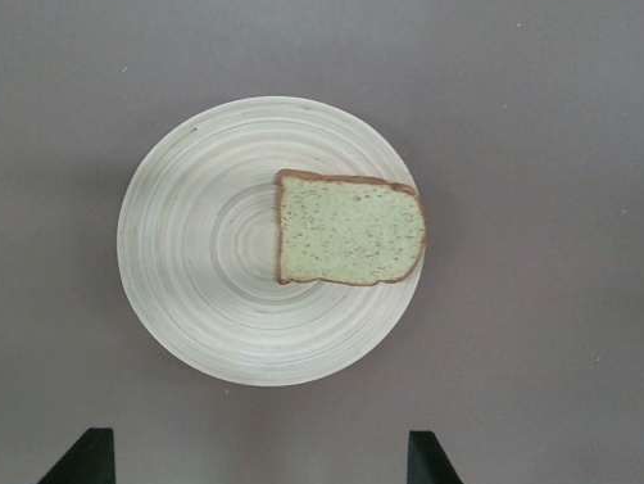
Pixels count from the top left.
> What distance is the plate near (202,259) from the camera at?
50.2 cm
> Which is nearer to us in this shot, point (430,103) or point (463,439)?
point (430,103)
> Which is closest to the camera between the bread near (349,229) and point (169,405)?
the bread near (349,229)
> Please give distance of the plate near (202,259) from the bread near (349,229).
15.3 cm
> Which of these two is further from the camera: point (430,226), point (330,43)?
point (430,226)
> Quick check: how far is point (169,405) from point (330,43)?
43.1 cm
